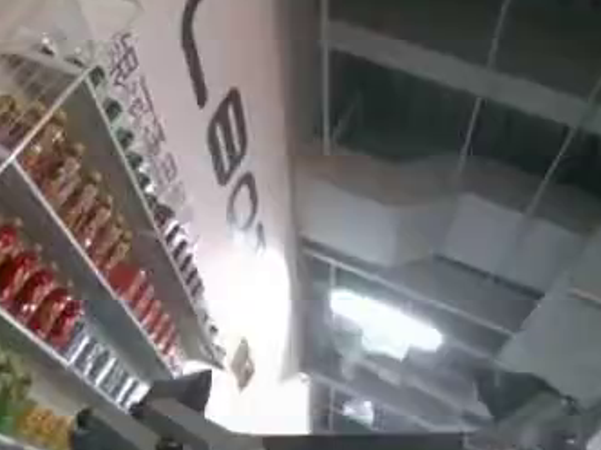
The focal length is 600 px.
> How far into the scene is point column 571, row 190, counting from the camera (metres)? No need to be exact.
4.4 metres
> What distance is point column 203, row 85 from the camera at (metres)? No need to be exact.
3.2 metres
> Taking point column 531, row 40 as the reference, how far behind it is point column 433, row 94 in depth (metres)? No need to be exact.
1.1 metres
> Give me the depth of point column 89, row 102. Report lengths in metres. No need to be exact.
1.8 metres
